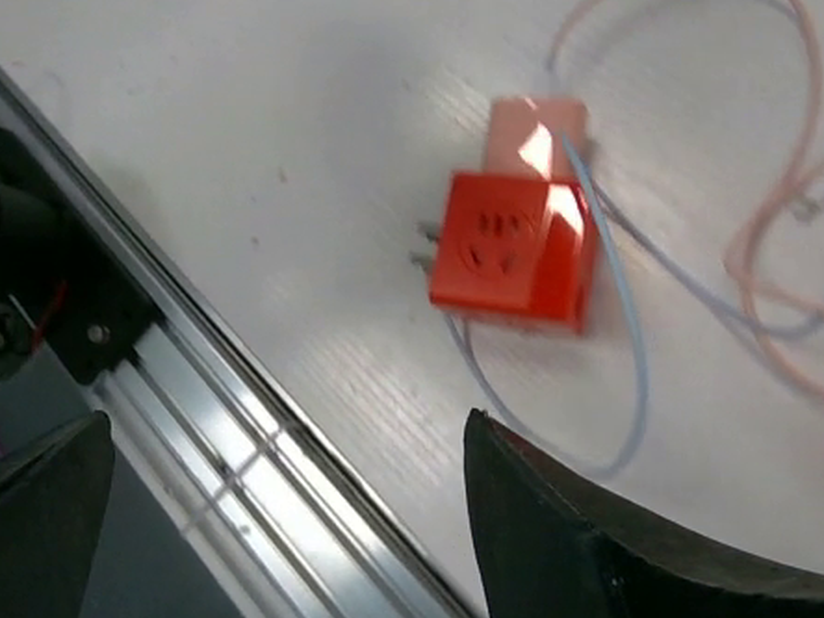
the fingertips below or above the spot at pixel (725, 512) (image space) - Above.
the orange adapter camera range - 29.7 centimetres.
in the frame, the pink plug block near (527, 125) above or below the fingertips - Above.
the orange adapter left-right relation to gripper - Right.
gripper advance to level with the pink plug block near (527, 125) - 20.1 centimetres.
